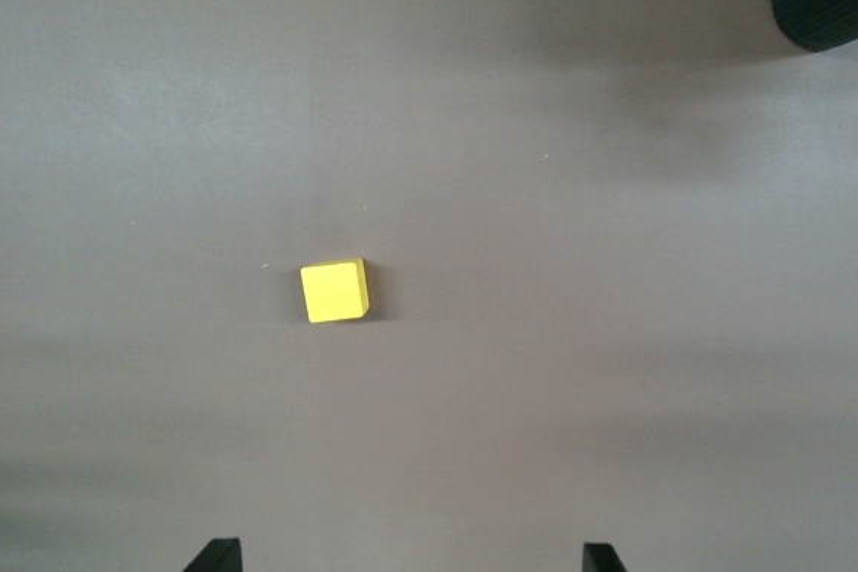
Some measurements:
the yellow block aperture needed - 5.5 cm
